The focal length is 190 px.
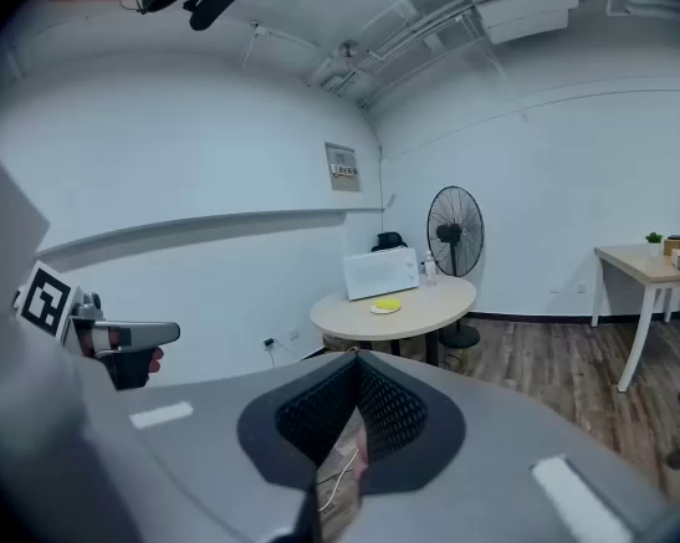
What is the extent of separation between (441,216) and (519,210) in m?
0.798

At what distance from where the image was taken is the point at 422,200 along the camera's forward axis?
6.535ft

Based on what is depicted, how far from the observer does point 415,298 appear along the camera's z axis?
0.962 meters

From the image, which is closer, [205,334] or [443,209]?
[205,334]

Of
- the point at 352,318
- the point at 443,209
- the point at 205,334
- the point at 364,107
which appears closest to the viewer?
the point at 352,318

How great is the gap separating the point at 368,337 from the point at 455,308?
1.309ft

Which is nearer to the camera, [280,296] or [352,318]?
[352,318]

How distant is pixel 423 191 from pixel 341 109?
145.8 cm

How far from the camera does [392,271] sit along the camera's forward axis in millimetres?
1109

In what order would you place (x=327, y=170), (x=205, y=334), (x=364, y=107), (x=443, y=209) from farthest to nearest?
(x=364, y=107), (x=327, y=170), (x=443, y=209), (x=205, y=334)

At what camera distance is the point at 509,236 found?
1387 mm

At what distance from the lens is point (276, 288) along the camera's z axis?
5.413ft

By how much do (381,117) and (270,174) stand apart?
1832mm

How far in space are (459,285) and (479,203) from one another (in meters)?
1.171

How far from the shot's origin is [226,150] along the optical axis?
3.978 feet

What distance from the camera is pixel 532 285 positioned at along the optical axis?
1.294 m

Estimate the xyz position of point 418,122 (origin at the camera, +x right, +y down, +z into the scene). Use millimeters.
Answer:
(901, -1786, 1746)

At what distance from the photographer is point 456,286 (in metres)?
0.984

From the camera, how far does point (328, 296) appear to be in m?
1.414

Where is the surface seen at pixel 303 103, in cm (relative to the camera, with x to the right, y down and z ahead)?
(-42.7, -177.4, 158.1)

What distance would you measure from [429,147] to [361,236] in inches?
52.58

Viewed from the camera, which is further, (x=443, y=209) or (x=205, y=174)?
(x=443, y=209)

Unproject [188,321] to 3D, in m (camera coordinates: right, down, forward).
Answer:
(-1.146, 0.379, 1.215)
